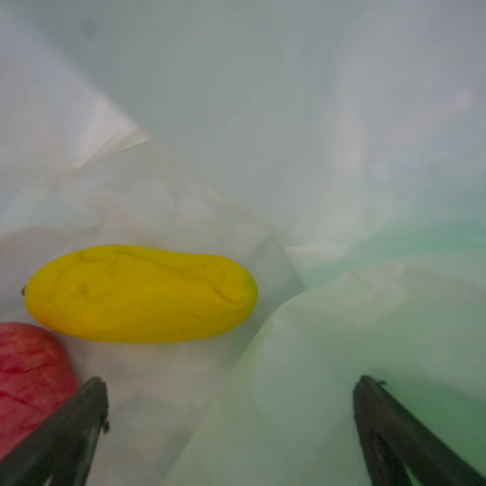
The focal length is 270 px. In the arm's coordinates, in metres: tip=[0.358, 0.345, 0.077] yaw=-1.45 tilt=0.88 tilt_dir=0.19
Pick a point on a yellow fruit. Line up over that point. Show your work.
Yellow fruit: pixel (115, 294)
Spot straight below the gripper: (236, 379)
Error right in the image ≈ -0.058 m
Error up in the image ≈ 0.038 m
Image right, in the arm's axes = (cos(yaw), sin(yaw)) = (cos(-1.45), sin(-1.45)) = (0.121, -0.993)
Image up, in the arm's axes = (-sin(yaw), cos(yaw)) = (0.993, 0.121)
Move = error right * image right + error up * image up = -0.058 * (0.121, -0.993) + 0.038 * (0.993, 0.121) = (0.031, 0.062) m
Target = tip + move = (0.358, 0.345) + (0.031, 0.062) = (0.389, 0.407) m
Distance to move = sqrt(0.031^2 + 0.062^2) = 0.069 m
Lined up before the move (within 0.02 m)? 0.069 >= 0.02, so no
